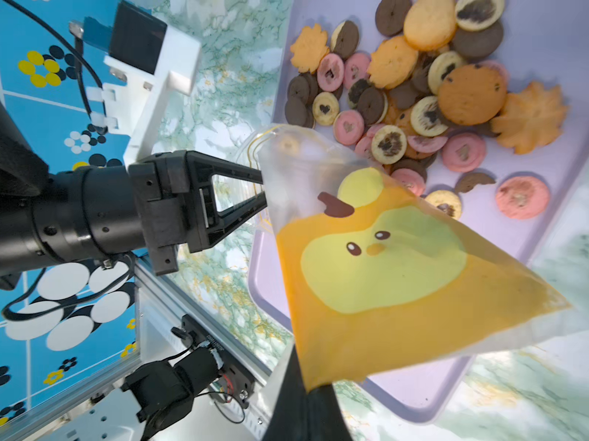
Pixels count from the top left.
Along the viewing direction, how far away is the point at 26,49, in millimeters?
roughly 367 mm
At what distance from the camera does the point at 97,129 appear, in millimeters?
roughly 460 mm
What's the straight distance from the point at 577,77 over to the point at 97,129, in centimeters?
roughly 63.5 cm
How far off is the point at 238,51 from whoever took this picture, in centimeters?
roughly 32.5 cm
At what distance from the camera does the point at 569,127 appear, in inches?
roughly 6.6 in
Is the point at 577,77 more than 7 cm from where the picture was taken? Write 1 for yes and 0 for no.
1
